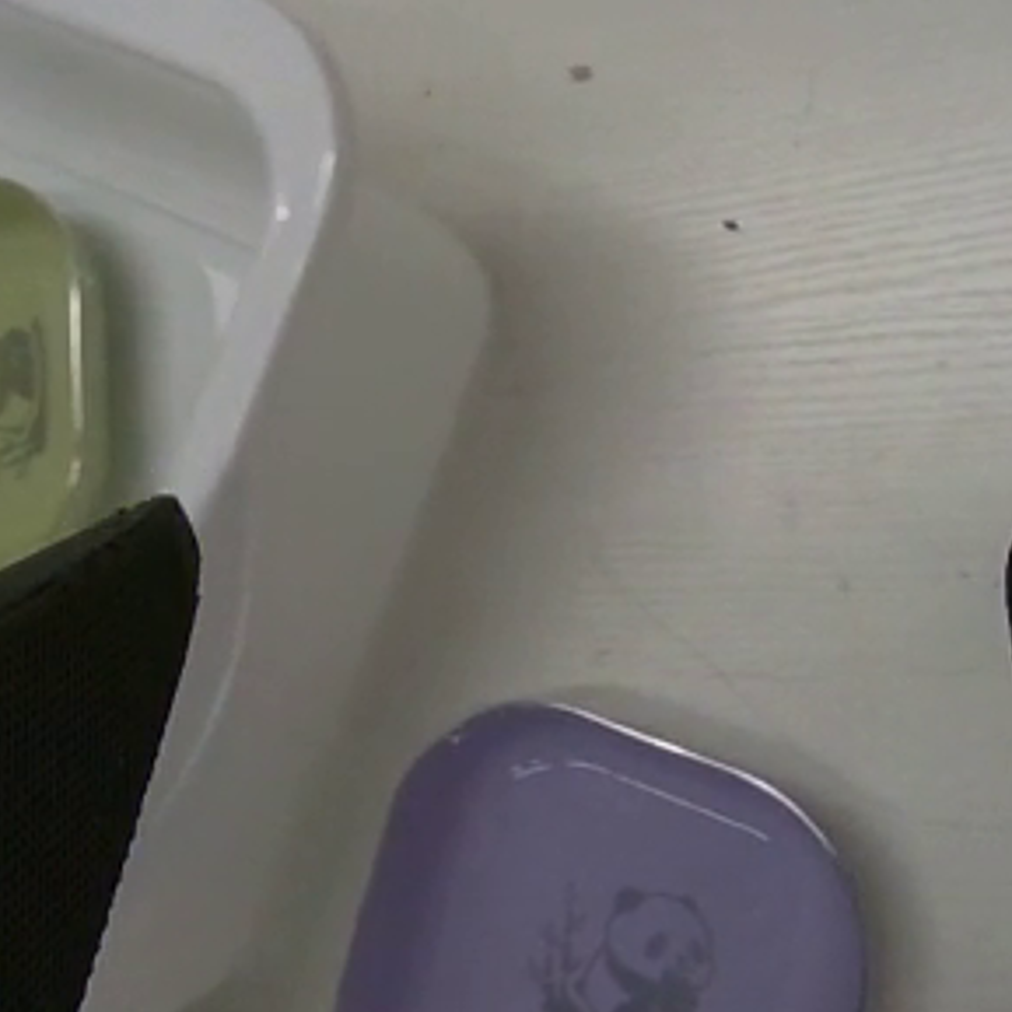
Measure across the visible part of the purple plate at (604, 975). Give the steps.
Real size ≈ 14.7 cm
Edges: (351, 952), (863, 952)
Apparent size = 863 - 351 = 512 px
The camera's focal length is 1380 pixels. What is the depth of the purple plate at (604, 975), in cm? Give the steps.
Distance = focal length * real size / apparent size = 1380 * 14.7 / 512 = 39.6 cm
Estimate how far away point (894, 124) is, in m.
0.400
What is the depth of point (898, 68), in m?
0.402
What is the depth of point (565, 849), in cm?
40.8
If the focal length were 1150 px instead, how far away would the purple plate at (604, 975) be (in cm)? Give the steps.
Distance = focal length * real size / apparent size = 1150 * 14.7 / 512 = 33.0 cm
